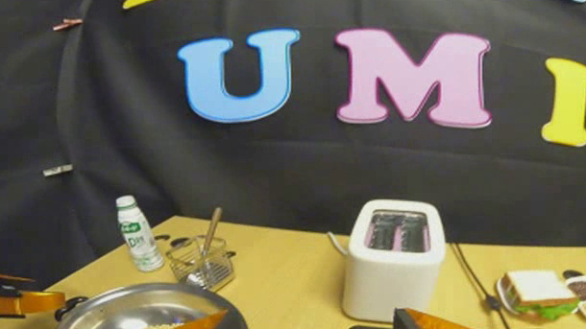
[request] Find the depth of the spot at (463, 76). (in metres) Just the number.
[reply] 0.528
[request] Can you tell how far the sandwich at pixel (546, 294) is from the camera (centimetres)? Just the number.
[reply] 25.1
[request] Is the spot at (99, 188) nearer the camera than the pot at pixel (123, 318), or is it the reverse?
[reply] pot at pixel (123, 318)
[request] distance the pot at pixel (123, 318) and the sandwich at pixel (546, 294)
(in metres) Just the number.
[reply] 0.629
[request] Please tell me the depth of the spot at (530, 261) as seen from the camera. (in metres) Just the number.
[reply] 0.410
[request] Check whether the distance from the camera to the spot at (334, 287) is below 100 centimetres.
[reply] yes
